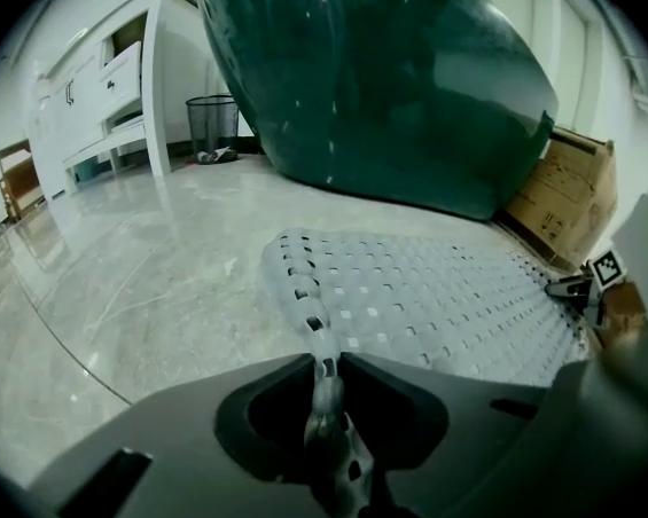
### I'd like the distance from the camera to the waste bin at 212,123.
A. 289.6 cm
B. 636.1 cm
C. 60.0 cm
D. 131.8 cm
C

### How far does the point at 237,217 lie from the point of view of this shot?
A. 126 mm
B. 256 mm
B

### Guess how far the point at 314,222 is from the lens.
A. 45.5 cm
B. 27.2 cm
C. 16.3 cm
B

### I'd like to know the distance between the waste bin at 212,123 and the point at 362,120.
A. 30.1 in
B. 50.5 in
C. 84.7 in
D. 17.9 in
A

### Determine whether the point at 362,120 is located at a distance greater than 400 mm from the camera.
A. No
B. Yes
A

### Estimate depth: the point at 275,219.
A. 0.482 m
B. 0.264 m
B

